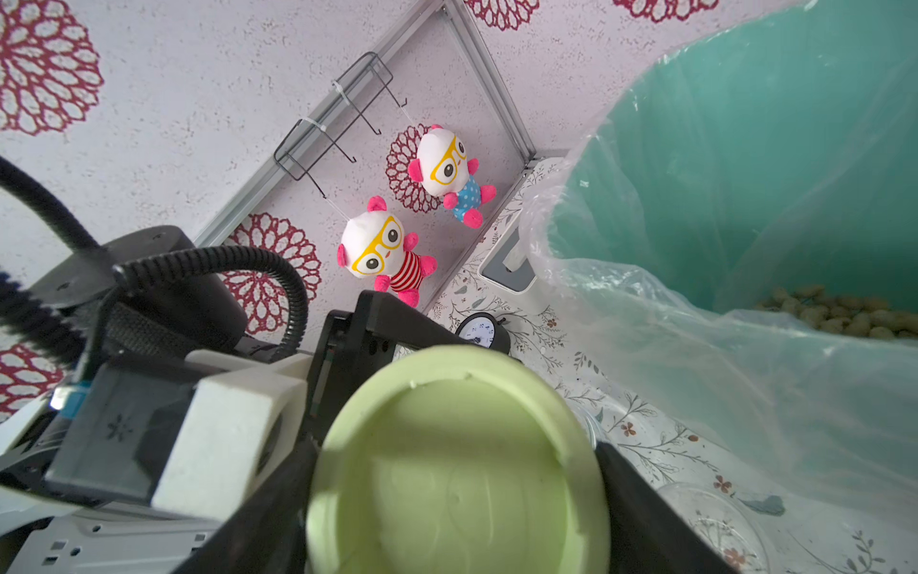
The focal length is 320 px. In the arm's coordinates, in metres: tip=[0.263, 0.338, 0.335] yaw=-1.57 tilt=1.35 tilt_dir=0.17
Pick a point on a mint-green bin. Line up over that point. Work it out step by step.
Mint-green bin: pixel (737, 184)
Going straight down, the gripper lands at: (457, 464)
Gap right in the picture: about 0.179 m
Gap up in the picture: about 0.220 m
Picture right, in the arm's axes = (cos(yaw), sin(yaw)) = (cos(-1.57), sin(-1.57)) = (0.001, -1.000)
Picture up, in the arm's axes = (-sin(yaw), cos(yaw)) = (1.000, 0.001)
Move = gap right * picture right + gap up * picture up = 0.179 * (0.001, -1.000) + 0.220 * (1.000, 0.001) = (0.220, -0.179) m
Goal = tip + move = (0.263, 0.338) + (0.220, -0.179) = (0.483, 0.159) m
Distance to move = sqrt(0.220^2 + (-0.179)^2) = 0.284 m
Lined up before moving (within 0.02 m)? 0.284 >= 0.02, so no
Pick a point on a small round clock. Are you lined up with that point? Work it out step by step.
Small round clock: pixel (479, 329)
Going straight down, the gripper lands at: (457, 464)
Gap right in the picture: about -0.146 m (as if seen from straight overhead; perspective puts the point's pixel right of the landing spot)
Gap up in the picture: about 0.298 m
Picture right, in the arm's axes = (cos(yaw), sin(yaw)) = (cos(-1.57), sin(-1.57)) = (0.001, -1.000)
Picture up, in the arm's axes = (-sin(yaw), cos(yaw)) = (1.000, 0.001)
Move = gap right * picture right + gap up * picture up = -0.146 * (0.001, -1.000) + 0.298 * (1.000, 0.001) = (0.298, 0.146) m
Goal = tip + move = (0.263, 0.338) + (0.298, 0.146) = (0.561, 0.484) m
Distance to move = sqrt(0.298^2 + 0.146^2) = 0.332 m
Lined up (within 0.02 m)? 0.332 >= 0.02, so no
